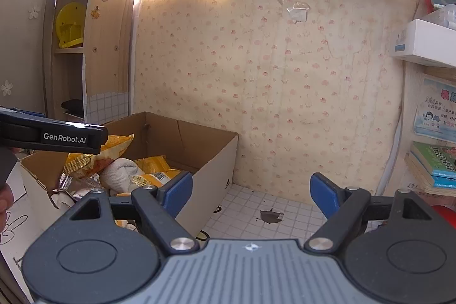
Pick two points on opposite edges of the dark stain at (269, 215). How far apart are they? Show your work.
True size: about 4.3 cm
Opposite edges: (259, 212), (282, 220)
Apparent size = sqrt((282 - 259)^2 + (220 - 212)^2) = 24 px
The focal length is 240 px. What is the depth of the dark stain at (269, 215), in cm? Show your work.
Depth = focal length * true size / apparent size = 240 * 4.3 / 24 = 43.0 cm
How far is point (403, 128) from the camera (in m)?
0.329
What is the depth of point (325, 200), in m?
0.106
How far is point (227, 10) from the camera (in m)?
0.403
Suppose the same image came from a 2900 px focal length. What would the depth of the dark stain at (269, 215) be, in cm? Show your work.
Depth = focal length * true size / apparent size = 2900 * 4.3 / 24 = 519.6 cm
